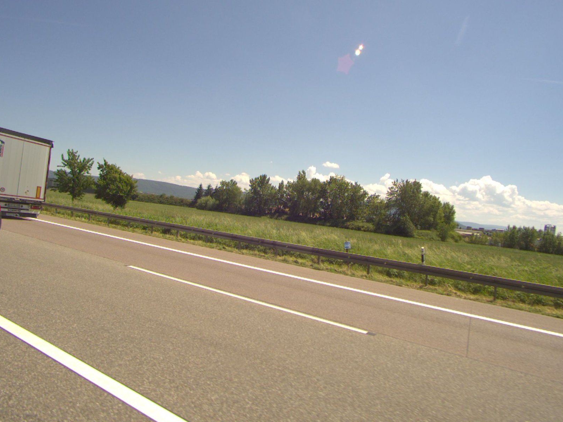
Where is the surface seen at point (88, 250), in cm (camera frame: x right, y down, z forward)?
(-563, 112, 982)

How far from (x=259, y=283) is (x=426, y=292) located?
5.72 meters

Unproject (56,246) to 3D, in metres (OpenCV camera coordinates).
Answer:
(-6.60, 1.00, 9.82)

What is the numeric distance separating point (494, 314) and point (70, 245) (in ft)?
39.2

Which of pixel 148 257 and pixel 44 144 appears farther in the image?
pixel 44 144

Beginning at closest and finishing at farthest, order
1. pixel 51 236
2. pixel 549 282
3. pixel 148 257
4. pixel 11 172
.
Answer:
pixel 148 257
pixel 51 236
pixel 549 282
pixel 11 172

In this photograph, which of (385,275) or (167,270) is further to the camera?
(385,275)

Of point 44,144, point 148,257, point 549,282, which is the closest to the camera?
point 148,257

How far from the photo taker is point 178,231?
17933 millimetres

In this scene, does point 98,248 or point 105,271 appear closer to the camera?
point 105,271

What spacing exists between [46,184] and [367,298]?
1590 cm

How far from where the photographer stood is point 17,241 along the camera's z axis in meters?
9.66

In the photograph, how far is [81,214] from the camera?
2501cm

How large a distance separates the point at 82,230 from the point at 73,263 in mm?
9789

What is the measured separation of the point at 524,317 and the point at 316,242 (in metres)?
9.55

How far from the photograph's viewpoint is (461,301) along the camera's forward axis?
33.7ft

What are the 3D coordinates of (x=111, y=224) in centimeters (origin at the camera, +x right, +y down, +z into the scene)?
(-1060, 84, 2113)

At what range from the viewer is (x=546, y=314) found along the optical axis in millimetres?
9944

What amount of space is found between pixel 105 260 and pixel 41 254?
4.73 feet

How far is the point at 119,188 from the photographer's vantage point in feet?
95.6

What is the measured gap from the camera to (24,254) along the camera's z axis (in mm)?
7985

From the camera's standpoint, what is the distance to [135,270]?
7.89m

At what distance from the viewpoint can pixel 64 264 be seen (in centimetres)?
735
